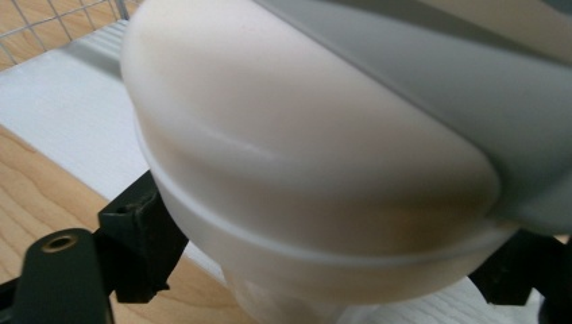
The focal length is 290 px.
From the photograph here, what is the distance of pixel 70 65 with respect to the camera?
0.250m

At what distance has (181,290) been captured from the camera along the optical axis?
147 mm

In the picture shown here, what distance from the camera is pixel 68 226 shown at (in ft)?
0.554

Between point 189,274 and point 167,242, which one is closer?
point 167,242

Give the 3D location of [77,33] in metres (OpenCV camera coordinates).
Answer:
(-0.228, -0.141, 0.319)

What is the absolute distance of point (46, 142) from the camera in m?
0.190

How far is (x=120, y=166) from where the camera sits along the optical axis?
17.8 cm

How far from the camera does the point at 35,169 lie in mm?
196

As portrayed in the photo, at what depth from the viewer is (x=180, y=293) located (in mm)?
146

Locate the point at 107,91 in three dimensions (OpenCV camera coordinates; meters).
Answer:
(-0.139, -0.055, 0.227)

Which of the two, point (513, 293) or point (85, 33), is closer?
point (513, 293)

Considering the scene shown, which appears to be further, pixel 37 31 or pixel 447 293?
pixel 37 31

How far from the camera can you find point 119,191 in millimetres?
166

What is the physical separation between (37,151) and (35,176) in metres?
0.025

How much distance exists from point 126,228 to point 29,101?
222 mm

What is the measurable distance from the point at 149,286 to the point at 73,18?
394mm

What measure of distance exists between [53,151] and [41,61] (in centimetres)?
12.5
